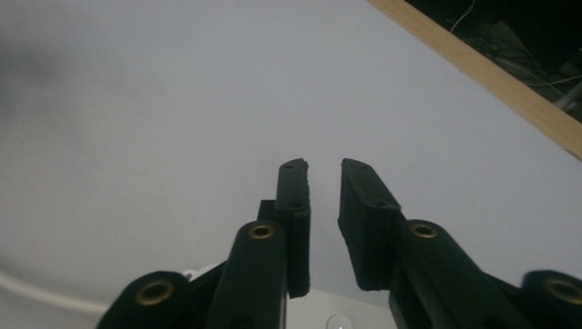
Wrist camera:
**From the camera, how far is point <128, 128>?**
262 mm

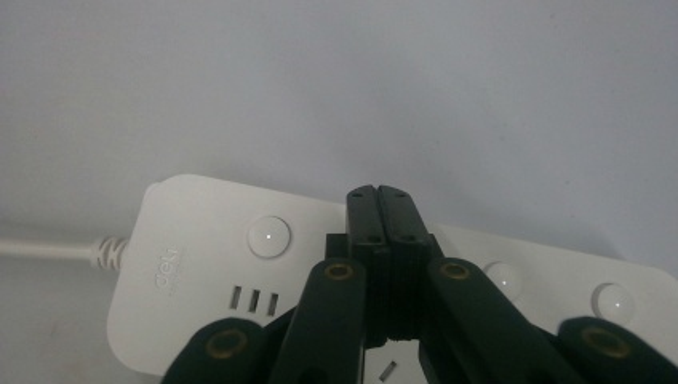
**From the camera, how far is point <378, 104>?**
171 mm

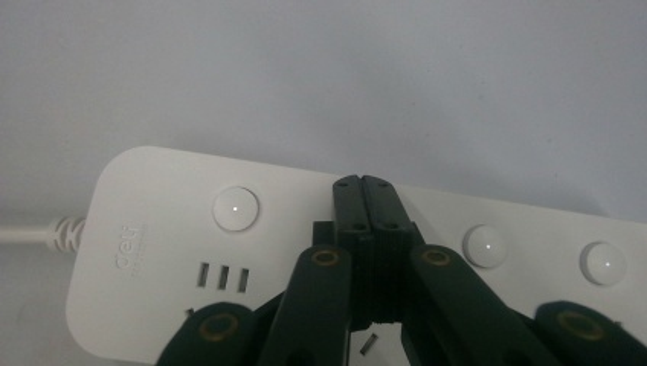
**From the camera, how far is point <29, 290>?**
130 mm

